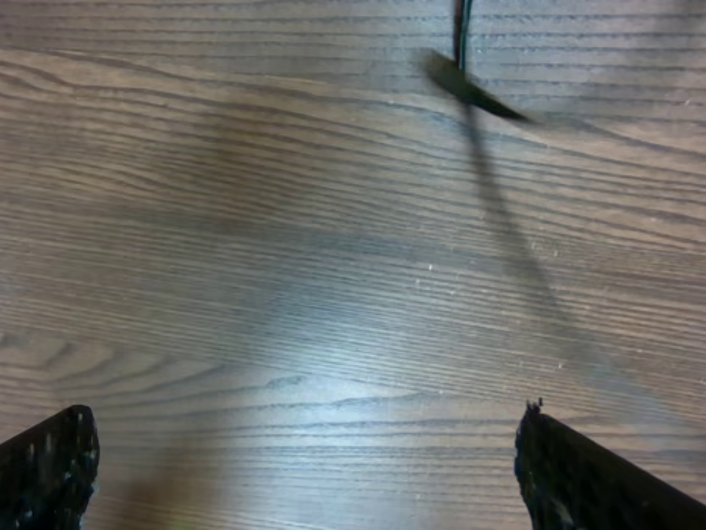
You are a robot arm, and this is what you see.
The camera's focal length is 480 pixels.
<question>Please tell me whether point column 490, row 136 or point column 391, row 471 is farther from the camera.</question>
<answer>point column 391, row 471</answer>
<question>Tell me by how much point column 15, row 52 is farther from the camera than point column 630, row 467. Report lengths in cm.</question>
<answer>about 14.5 centimeters</answer>
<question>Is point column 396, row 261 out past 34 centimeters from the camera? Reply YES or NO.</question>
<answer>NO</answer>
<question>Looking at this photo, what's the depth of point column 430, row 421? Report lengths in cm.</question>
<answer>about 29.6 centimeters</answer>
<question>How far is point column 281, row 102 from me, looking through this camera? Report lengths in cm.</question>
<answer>about 22.9 centimeters</answer>
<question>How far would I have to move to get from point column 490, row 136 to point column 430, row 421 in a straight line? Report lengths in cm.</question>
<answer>about 16.9 centimeters</answer>
